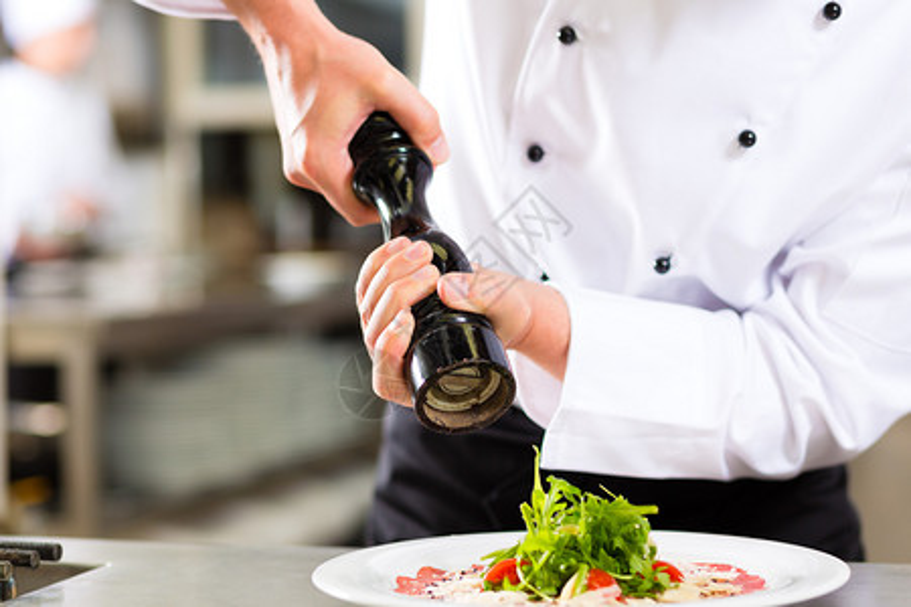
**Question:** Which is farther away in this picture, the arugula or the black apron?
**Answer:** The black apron is deeper.

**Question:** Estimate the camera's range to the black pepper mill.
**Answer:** It's roughly 103.8 cm from the lens.

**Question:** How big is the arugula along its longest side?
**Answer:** I'd say 9.2 cm.

